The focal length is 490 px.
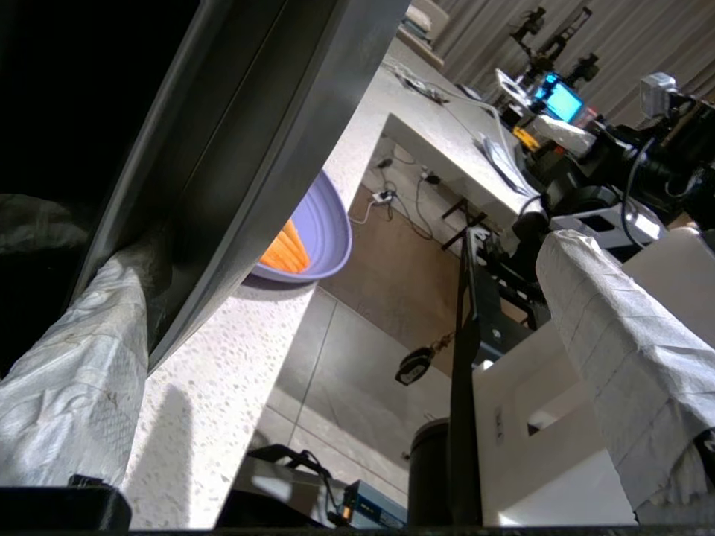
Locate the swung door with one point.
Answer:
(252, 149)

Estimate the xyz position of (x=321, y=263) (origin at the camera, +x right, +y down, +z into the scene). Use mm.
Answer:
(-30, -4, 398)

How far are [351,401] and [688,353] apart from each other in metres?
1.452

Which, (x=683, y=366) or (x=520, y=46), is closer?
(x=683, y=366)

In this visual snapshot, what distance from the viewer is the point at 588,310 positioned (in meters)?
0.103

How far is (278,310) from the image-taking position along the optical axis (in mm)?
345

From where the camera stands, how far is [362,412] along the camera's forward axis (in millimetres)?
1477

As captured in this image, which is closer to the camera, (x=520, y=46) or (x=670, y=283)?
(x=670, y=283)

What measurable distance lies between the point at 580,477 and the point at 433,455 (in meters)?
0.215

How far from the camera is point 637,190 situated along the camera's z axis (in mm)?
616

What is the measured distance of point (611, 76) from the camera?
10.358 ft

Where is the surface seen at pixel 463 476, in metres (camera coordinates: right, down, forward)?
(0.100, 0.200, 0.472)

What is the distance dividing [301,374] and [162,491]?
1236 mm

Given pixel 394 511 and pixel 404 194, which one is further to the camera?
pixel 404 194

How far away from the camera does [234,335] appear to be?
303 millimetres

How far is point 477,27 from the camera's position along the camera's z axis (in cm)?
317.3

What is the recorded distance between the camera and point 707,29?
2.941 metres

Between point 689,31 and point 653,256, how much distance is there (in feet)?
10.953
